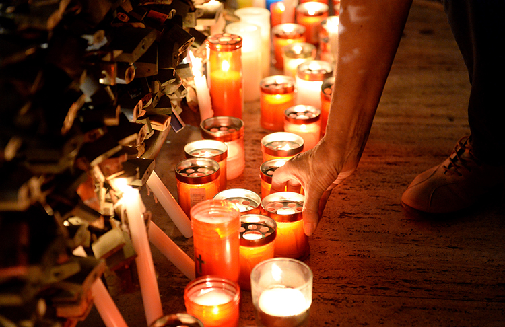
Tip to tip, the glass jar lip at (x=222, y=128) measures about 65mm.
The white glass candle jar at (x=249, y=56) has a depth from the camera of 1316mm.
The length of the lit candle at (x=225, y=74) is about 135mm.
